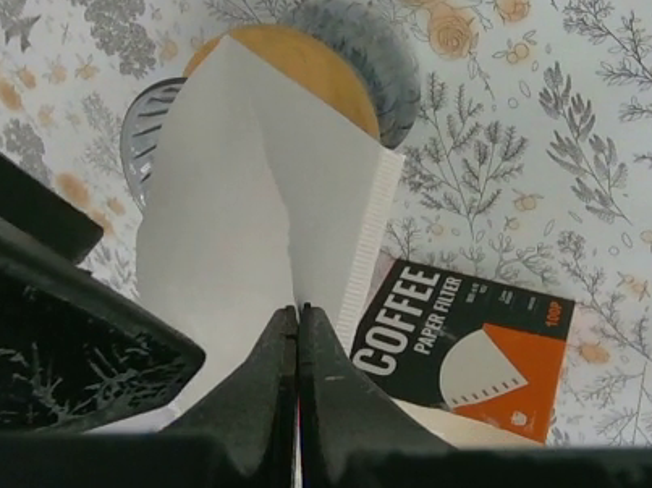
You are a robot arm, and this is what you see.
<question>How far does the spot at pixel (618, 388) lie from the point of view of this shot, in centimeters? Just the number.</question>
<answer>46.7</answer>
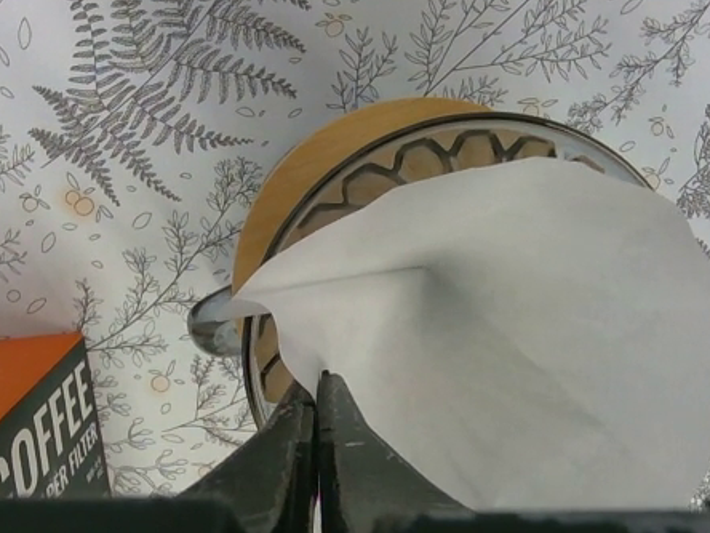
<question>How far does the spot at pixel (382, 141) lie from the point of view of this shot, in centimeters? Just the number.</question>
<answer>14.0</answer>
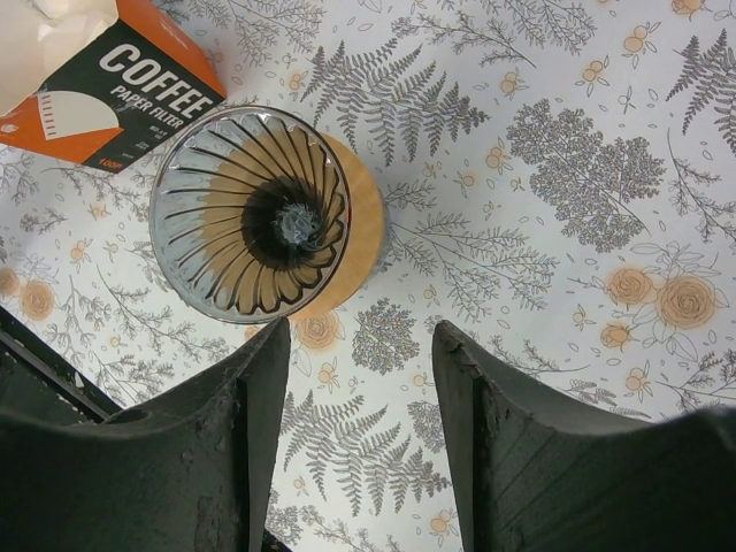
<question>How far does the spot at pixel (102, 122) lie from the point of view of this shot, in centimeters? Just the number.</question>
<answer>34.9</answer>
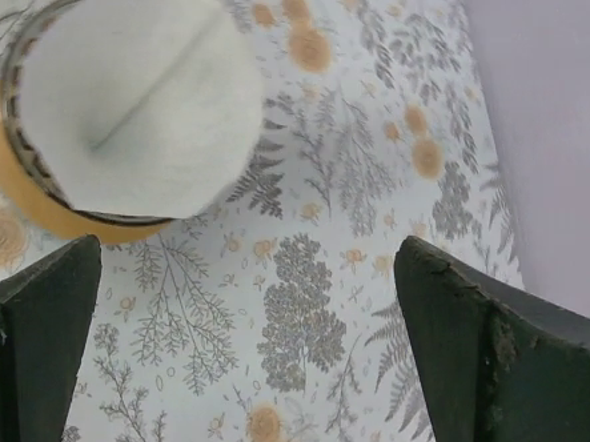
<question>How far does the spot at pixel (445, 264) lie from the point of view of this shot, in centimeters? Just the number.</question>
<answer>12.1</answer>
